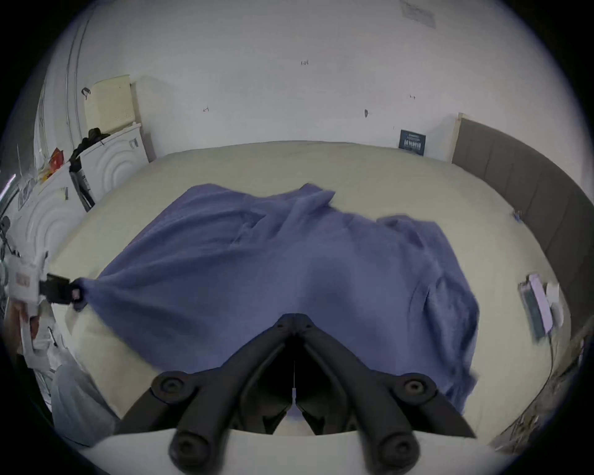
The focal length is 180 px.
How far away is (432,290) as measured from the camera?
0.558ft

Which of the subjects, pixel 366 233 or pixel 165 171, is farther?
pixel 165 171

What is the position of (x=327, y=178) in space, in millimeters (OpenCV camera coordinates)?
(81, -157, 441)

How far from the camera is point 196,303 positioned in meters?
0.183

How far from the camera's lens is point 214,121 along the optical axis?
88.1cm

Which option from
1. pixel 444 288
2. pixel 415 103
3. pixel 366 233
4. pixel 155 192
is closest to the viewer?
pixel 444 288

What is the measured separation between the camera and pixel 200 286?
20.4 cm

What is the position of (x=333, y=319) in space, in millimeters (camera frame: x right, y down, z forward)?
(40, 88, 175)

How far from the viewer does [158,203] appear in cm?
40.4

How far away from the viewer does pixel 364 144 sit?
0.837m

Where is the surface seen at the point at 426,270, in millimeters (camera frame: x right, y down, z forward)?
(170, 43, 188)

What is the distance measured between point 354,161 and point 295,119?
53.0cm

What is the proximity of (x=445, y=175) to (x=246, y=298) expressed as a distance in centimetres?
81.0

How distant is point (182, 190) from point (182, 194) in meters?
0.093

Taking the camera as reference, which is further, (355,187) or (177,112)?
(177,112)

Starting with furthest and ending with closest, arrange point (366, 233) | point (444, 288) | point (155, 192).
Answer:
1. point (155, 192)
2. point (366, 233)
3. point (444, 288)

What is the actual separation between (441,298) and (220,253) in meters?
0.303

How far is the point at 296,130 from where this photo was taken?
2.920 feet

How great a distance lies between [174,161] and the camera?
811mm

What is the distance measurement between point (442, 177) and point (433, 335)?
646 mm

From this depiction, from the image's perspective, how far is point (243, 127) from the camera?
2.972 ft

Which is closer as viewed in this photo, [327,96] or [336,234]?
[336,234]

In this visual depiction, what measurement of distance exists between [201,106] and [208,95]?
0.299 feet
